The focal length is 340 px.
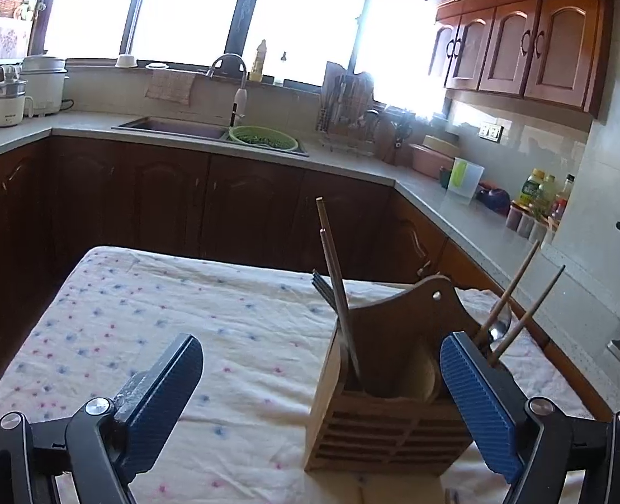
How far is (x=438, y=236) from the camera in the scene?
97.2cm

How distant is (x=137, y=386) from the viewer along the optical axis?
7.9 centimetres

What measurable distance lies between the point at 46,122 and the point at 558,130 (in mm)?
2126

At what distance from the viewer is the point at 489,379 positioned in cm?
8.2

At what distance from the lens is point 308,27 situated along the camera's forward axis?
1.629 metres

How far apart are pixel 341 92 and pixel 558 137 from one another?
97.5cm

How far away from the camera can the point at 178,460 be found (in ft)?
0.801

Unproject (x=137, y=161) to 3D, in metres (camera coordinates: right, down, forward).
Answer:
(-0.646, -0.332, 1.149)

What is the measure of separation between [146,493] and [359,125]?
159.4 centimetres

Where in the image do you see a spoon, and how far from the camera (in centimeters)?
[500,326], 26.4 centimeters

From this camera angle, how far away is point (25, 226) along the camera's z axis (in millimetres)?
980

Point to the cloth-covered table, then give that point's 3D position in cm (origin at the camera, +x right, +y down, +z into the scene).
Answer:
(140,324), at (-21.0, 9.0, 38.4)

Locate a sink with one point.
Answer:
(179, 125)

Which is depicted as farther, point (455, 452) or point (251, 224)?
point (251, 224)

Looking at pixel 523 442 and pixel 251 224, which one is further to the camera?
pixel 251 224

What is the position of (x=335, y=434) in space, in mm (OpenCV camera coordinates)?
(19, 141, 240)

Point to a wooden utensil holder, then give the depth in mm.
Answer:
[391, 408], 224 mm

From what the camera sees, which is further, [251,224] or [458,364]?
[251,224]

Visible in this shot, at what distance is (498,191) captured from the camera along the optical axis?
4.161 feet

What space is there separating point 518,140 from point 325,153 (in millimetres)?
897

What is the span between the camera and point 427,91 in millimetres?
1808
